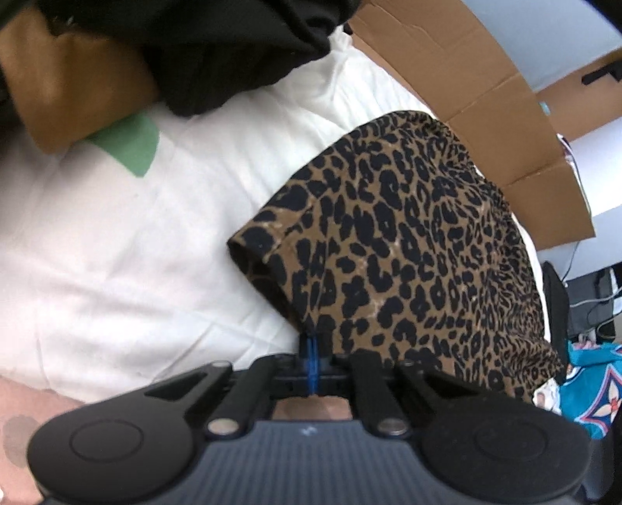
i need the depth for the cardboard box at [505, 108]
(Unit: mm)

427

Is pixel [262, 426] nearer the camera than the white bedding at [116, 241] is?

Yes

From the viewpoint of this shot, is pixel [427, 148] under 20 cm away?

No

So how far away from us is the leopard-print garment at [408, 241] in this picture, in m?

0.224

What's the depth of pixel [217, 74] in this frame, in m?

0.123

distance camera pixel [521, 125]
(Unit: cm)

43.0

